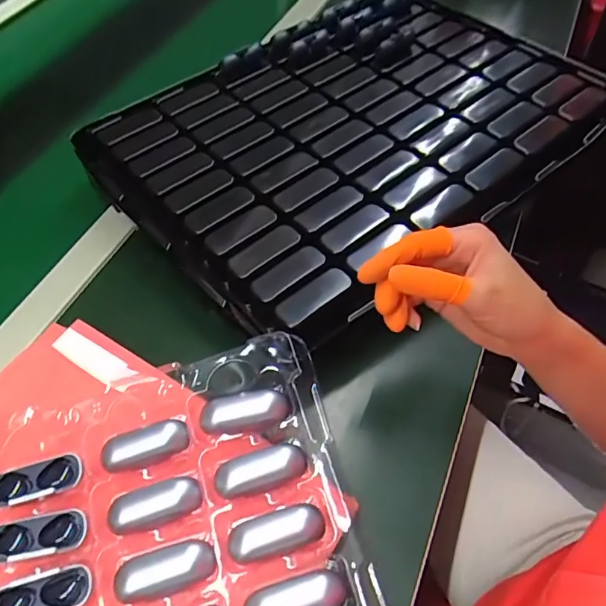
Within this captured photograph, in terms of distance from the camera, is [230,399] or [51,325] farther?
[51,325]

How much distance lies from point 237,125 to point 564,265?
1.093 meters

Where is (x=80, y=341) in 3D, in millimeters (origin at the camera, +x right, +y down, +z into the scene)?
(-180, 31, 402)

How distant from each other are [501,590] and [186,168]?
449 mm

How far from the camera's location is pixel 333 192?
1.448ft

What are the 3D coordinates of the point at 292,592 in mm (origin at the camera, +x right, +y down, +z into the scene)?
(-6, 167, 284)

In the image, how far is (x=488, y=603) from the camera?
396 mm

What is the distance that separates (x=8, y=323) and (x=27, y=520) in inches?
7.25

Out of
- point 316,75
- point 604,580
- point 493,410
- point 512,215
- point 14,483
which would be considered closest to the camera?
point 604,580

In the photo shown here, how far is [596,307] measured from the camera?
1057mm

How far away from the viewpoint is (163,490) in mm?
310

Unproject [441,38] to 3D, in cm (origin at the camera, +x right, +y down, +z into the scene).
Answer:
(16.2, -31.0, 59.7)

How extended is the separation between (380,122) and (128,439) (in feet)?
1.234

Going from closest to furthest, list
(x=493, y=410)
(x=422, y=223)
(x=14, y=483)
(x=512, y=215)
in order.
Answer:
(x=14, y=483)
(x=422, y=223)
(x=512, y=215)
(x=493, y=410)

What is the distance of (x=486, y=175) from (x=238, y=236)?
8.91 inches

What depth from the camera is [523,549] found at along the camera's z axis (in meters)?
0.504

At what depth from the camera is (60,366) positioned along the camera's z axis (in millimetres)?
393

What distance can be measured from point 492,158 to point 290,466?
0.336m

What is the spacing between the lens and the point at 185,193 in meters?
0.447

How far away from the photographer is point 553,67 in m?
0.555

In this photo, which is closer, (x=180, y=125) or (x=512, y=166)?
(x=512, y=166)

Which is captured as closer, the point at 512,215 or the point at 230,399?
the point at 230,399

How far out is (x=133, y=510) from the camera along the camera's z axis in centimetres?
30.3
